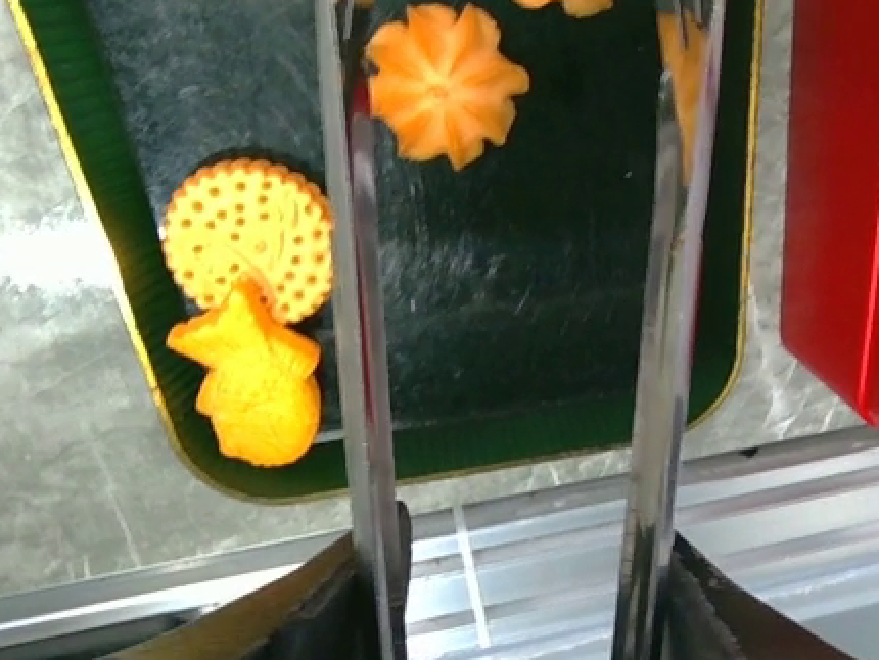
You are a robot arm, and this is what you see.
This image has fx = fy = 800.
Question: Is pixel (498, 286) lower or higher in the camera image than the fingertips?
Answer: In the camera image, pixel (498, 286) appears higher than the fingertips.

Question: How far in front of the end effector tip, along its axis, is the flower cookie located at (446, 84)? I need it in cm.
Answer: 12.6 centimeters.

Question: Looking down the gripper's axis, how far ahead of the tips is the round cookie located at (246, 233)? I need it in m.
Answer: 0.102 meters or so.

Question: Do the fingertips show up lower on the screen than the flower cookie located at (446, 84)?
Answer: Yes.

